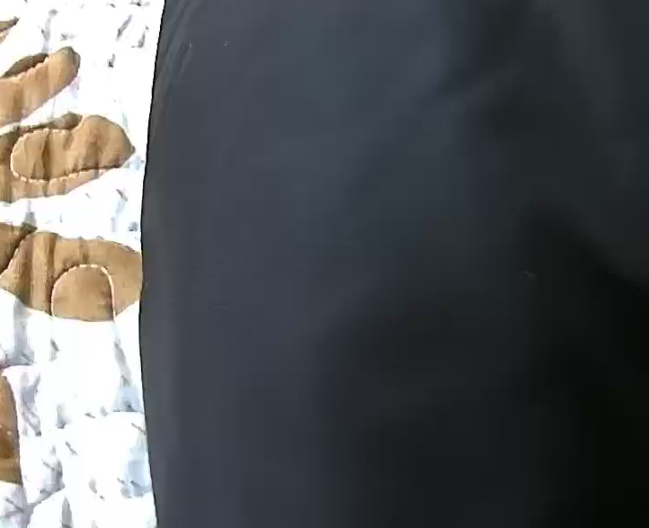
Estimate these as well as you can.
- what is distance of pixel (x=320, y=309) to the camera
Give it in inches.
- Roughly 3.6 inches
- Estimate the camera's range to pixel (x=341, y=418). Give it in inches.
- Roughly 3.3 inches
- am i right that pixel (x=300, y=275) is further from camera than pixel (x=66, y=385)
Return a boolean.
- False
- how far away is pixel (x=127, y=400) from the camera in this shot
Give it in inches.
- Roughly 7.4 inches
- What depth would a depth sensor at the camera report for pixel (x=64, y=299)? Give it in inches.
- Roughly 7.7 inches
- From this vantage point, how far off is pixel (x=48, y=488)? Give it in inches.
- Roughly 6.7 inches
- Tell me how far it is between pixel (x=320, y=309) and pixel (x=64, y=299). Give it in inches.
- Roughly 5.7 inches
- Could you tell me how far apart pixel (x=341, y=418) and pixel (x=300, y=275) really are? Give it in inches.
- Roughly 1.0 inches
